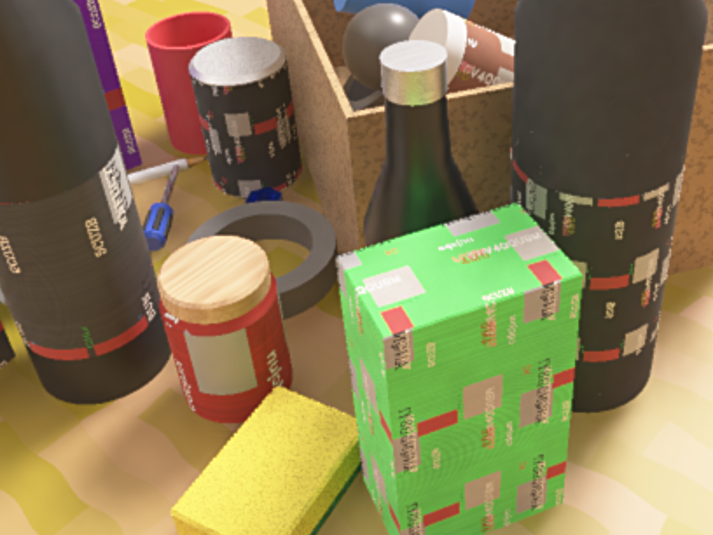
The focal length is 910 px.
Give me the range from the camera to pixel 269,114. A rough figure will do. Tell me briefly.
Pixel 269,114 is at a depth of 681 mm.
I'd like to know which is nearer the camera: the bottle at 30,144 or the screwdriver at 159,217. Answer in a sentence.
Looking at the bottle at 30,144 and the screwdriver at 159,217, what sits nearer the lens is the bottle.
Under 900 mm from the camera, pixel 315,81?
Yep.
